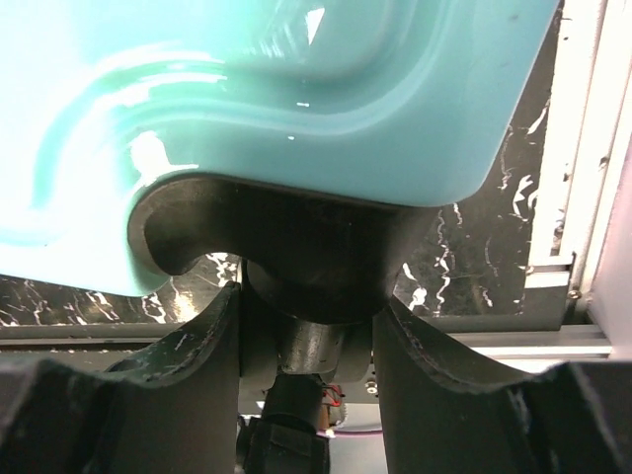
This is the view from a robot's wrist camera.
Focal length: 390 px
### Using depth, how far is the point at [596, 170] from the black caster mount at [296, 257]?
32.0 cm

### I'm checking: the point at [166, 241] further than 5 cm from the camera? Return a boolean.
true

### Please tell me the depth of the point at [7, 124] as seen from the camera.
6.8 cm

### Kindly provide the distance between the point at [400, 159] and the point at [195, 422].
6.3 cm

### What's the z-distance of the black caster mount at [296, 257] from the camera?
9.4 cm

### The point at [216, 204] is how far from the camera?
8.4 cm

